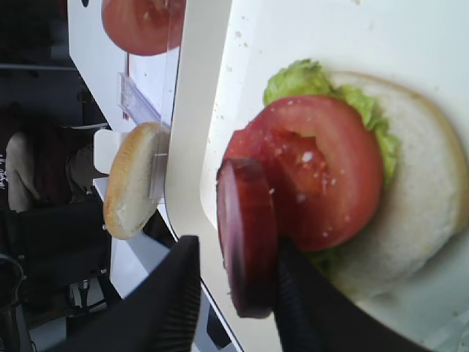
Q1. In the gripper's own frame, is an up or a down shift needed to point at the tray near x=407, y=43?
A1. It's up in the gripper's frame.

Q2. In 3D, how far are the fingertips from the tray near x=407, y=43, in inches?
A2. Looks like 3.6 in.

